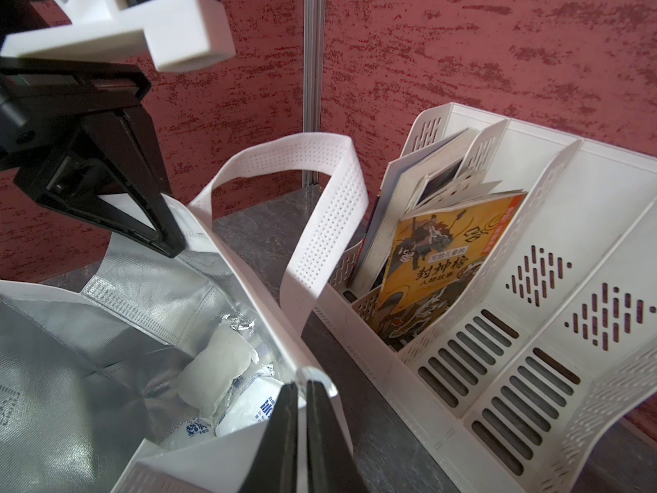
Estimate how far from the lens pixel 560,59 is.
33.9 centimeters

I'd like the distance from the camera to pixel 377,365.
36.8 centimeters

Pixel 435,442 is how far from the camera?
32.8 centimeters

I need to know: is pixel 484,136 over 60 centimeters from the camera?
no

